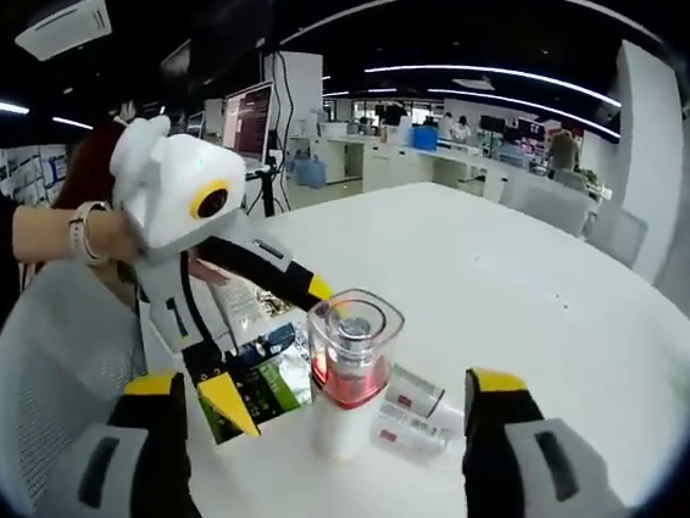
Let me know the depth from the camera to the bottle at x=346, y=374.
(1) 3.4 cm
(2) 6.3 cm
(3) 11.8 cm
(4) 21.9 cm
(3) 11.8 cm

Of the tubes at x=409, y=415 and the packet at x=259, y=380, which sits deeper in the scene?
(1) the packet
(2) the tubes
(1) the packet

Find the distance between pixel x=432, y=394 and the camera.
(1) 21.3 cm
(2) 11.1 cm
(1) 21.3 cm

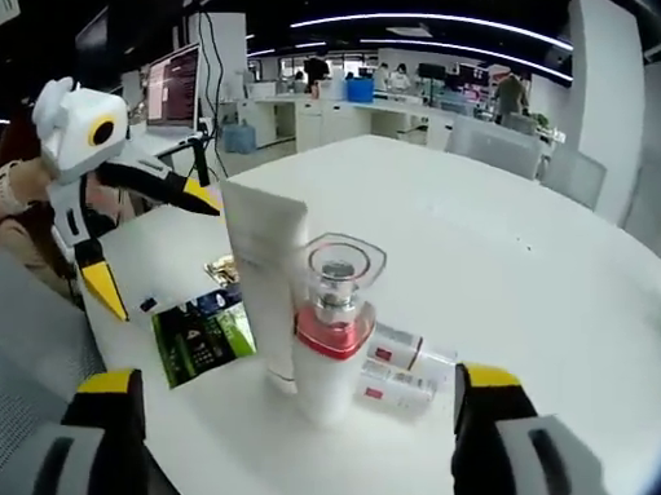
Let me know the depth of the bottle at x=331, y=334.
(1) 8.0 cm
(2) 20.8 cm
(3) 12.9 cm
(3) 12.9 cm

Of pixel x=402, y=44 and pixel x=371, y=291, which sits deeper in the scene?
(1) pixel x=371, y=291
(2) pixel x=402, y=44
(2) pixel x=402, y=44

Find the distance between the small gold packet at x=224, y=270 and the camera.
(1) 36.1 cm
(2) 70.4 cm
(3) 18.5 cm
(1) 36.1 cm

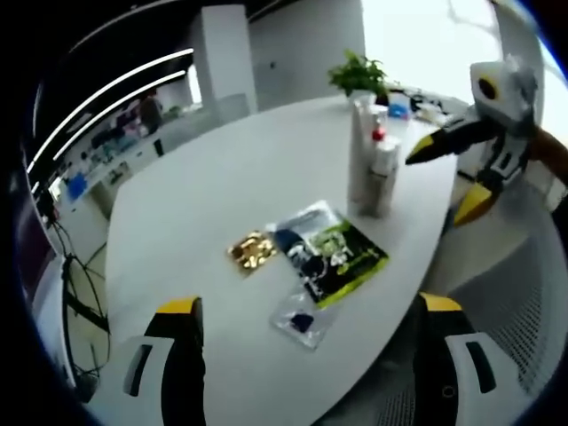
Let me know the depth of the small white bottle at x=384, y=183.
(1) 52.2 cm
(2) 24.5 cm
(2) 24.5 cm

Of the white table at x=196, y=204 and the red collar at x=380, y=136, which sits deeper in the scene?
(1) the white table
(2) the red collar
(1) the white table

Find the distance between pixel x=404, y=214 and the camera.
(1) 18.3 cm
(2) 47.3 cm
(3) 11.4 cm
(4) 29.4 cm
(4) 29.4 cm

